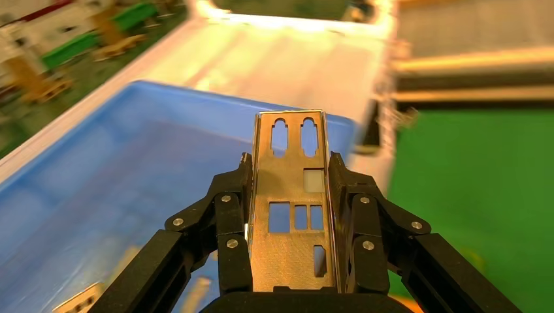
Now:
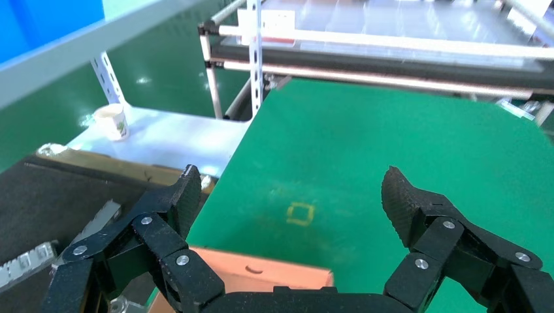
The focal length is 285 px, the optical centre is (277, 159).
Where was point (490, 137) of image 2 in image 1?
out of view
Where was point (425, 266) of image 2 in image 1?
on the gripper
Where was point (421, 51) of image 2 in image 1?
out of view
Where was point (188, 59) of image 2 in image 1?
hidden
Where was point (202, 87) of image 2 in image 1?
hidden
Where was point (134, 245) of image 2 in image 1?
on the gripper
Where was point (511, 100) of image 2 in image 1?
out of view
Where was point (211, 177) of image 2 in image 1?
hidden
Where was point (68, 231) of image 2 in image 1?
hidden
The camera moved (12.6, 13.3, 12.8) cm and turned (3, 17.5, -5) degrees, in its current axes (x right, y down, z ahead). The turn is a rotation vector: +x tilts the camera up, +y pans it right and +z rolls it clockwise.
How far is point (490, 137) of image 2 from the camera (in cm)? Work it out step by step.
Match in image 1: out of view, so can't triangulate
Depth by eye: about 55.8 cm
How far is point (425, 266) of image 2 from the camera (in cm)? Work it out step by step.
Match in image 1: it moves with the camera, so can't triangulate
Depth by eye: about 8.6 cm
